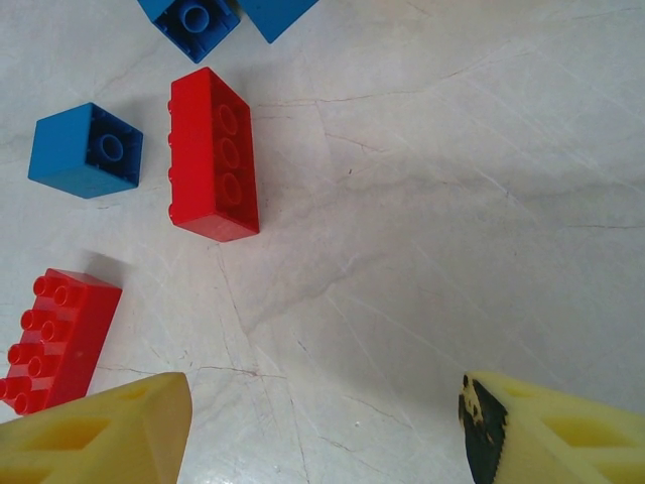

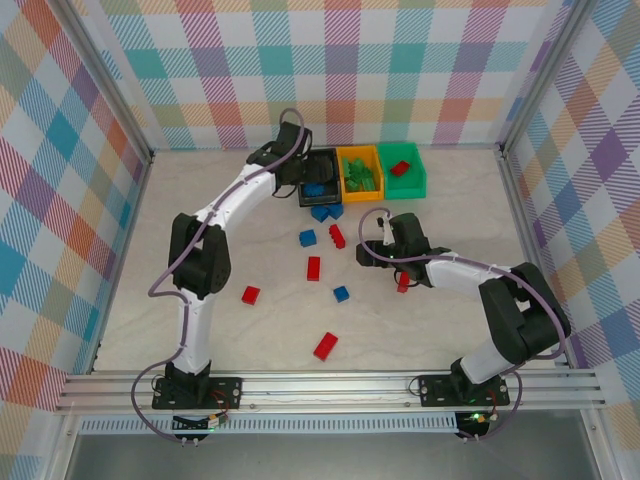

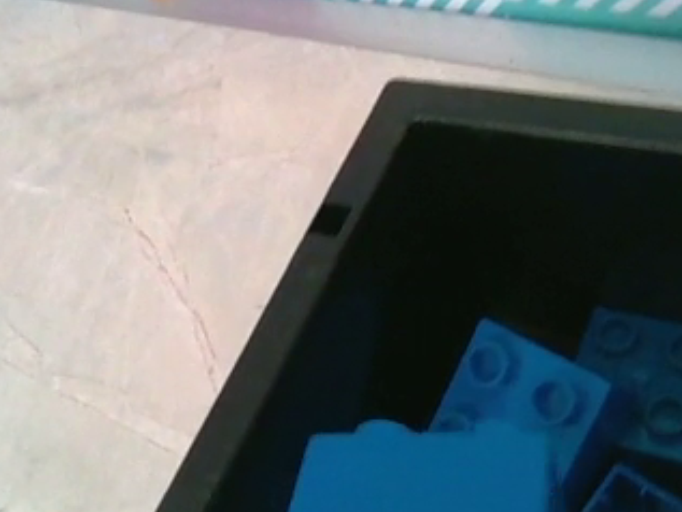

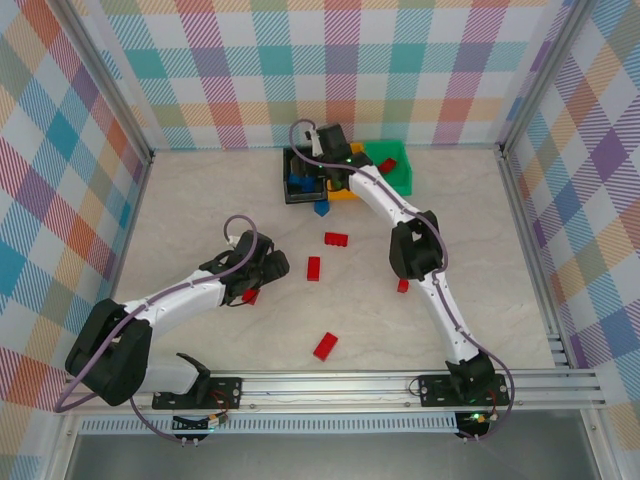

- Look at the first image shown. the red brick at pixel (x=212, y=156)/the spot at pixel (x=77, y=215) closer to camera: The red brick at pixel (x=212, y=156).
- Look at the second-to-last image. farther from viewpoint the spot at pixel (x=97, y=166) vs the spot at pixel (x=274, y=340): The spot at pixel (x=97, y=166).
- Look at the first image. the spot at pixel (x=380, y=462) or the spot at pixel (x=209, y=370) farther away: The spot at pixel (x=209, y=370).
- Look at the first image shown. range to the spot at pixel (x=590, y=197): 12.5 cm.
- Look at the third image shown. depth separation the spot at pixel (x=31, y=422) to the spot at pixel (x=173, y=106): 4.5 cm.
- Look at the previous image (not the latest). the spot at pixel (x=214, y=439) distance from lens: 14.1 cm.
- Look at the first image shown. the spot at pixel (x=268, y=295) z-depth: 16.1 cm.
